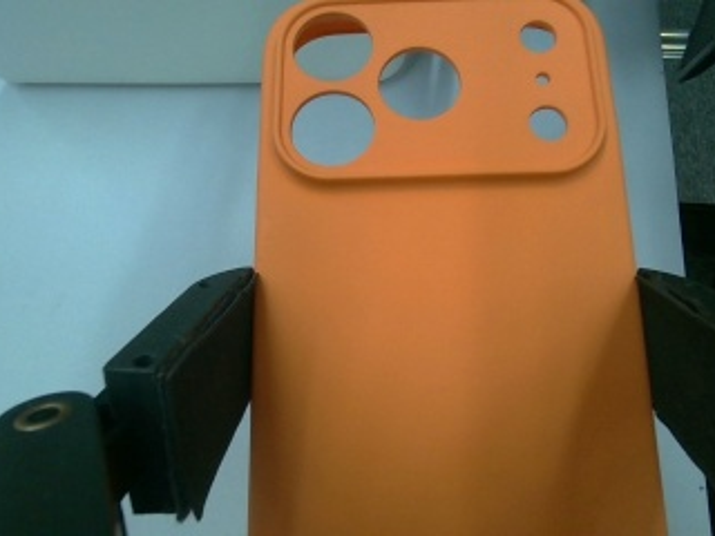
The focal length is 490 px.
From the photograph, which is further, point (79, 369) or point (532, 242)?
point (79, 369)

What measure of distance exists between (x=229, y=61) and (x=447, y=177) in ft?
0.728

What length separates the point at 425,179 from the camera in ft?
0.292

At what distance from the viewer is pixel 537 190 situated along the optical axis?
0.087 m

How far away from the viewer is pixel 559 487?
0.251 feet

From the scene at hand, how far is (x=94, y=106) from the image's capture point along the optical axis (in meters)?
0.305

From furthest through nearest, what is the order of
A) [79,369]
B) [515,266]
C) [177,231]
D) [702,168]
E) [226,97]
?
[702,168] > [226,97] > [177,231] > [79,369] > [515,266]

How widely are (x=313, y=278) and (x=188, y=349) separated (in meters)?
0.027

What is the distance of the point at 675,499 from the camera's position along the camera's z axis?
0.519 ft

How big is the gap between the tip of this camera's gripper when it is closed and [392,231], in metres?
0.031

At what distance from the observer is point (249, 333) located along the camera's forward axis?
0.088 meters

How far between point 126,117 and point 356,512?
28.7 centimetres

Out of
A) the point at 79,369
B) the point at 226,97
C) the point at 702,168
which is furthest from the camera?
the point at 702,168

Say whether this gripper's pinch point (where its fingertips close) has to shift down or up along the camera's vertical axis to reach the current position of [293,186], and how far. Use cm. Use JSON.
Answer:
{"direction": "up", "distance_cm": 2.3}

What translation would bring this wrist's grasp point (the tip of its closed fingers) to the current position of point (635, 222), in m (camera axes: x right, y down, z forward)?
(0.106, -0.028, 0.095)

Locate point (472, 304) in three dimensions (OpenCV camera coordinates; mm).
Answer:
(20, 6, 84)

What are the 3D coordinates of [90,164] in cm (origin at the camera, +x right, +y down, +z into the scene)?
(-15.0, -5.9, 28.3)

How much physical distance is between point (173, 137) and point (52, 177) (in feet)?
0.234

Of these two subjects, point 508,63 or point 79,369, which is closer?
point 508,63

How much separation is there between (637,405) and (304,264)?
6.2 centimetres

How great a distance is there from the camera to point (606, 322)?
82mm

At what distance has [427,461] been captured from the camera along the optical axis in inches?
3.11

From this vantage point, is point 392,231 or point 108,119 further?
point 108,119

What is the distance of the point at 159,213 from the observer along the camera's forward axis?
259mm

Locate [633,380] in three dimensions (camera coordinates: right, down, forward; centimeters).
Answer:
(4.7, 1.9, 8.0)

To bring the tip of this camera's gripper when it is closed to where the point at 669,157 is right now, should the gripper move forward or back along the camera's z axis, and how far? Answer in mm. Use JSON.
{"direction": "forward", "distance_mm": 106}

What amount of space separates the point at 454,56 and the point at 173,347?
7.3 centimetres
